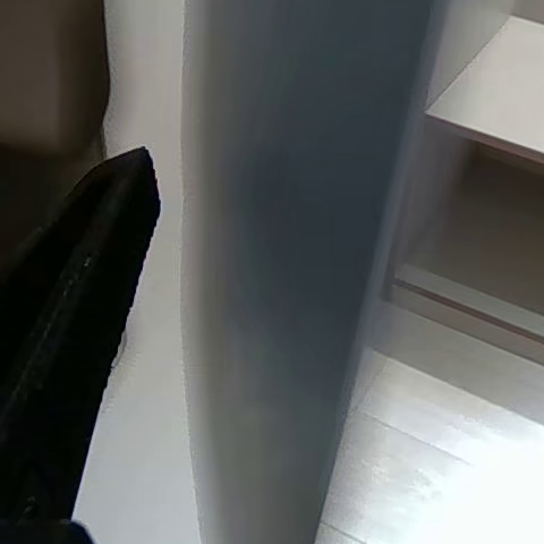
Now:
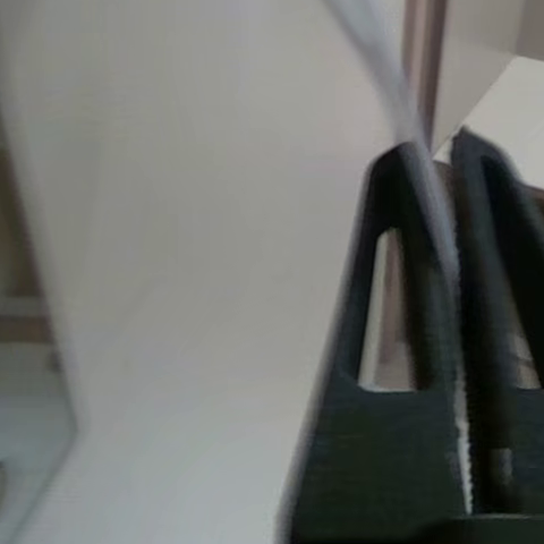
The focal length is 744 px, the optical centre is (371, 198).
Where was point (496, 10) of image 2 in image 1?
out of view
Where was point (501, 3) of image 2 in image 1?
out of view
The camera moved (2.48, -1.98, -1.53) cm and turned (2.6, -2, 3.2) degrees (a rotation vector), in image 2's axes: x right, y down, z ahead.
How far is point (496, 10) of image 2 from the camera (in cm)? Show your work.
In image 1: out of view, so can't triangulate
Depth by eye ~ 118.0 cm
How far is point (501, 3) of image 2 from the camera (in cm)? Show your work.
In image 1: out of view, so can't triangulate
Depth by eye ~ 119.4 cm
